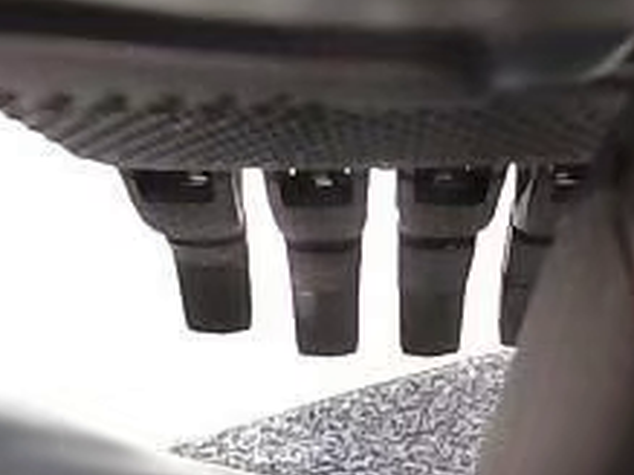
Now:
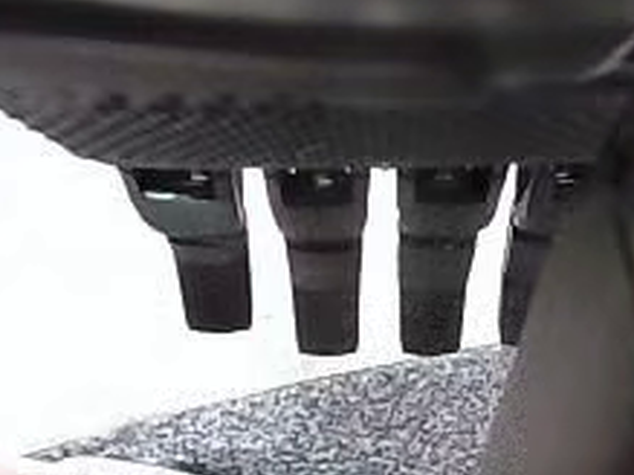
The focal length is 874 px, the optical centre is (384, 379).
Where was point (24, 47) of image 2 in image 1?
on the gripper
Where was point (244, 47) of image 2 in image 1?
on the gripper
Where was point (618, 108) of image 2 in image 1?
on the gripper
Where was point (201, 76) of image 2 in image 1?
on the gripper
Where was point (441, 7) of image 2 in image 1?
on the gripper
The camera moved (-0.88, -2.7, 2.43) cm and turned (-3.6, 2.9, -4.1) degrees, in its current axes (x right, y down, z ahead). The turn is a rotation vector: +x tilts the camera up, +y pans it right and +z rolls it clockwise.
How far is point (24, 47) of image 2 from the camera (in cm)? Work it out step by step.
Match in image 1: it moves with the camera, so can't triangulate
Estimated depth ≈ 6.4 cm
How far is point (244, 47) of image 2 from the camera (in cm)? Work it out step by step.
Match in image 1: it moves with the camera, so can't triangulate
Estimated depth ≈ 6.2 cm
